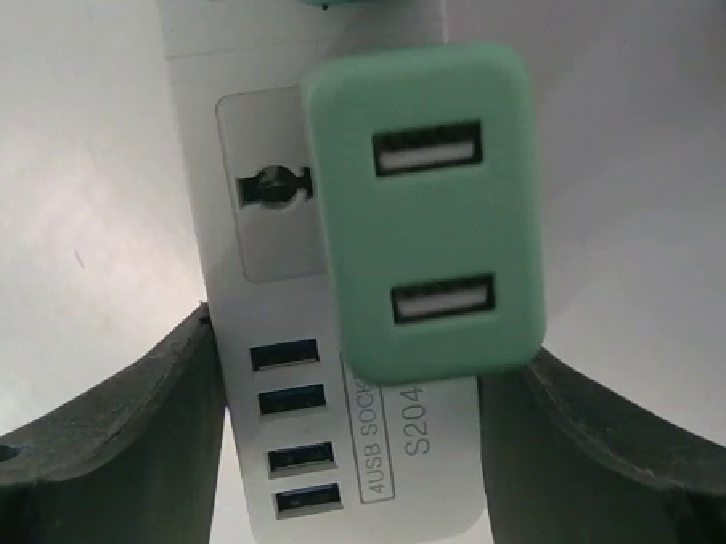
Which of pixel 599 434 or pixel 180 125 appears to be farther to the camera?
pixel 180 125

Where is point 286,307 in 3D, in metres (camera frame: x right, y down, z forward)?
(-0.014, 0.006, 0.126)

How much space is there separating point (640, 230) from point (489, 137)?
0.105 metres

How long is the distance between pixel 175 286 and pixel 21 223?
3.8 centimetres

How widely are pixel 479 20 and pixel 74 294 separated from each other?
4.52 inches

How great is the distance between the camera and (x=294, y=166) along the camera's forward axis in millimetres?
119

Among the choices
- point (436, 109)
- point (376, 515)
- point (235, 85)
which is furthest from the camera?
point (376, 515)

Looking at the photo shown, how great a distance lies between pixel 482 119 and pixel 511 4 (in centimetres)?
8.4

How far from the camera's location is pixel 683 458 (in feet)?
0.241

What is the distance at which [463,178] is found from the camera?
0.079m

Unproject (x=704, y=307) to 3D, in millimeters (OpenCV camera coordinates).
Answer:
(87, 9, 176)

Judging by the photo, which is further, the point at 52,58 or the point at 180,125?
the point at 52,58

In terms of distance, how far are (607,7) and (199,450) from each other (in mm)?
123

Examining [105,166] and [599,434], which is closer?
[599,434]

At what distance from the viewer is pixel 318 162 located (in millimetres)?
78

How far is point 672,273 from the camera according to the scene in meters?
0.172

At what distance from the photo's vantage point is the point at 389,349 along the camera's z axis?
0.084 meters

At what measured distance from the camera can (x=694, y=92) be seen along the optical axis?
0.511 ft

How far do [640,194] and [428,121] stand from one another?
10.6cm

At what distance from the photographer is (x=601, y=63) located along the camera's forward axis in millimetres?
153

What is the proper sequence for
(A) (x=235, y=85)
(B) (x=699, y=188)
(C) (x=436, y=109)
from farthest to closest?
(B) (x=699, y=188), (A) (x=235, y=85), (C) (x=436, y=109)

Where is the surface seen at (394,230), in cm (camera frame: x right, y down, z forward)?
(0.4, -0.5, 8.0)

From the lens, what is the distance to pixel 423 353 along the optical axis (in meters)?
0.085
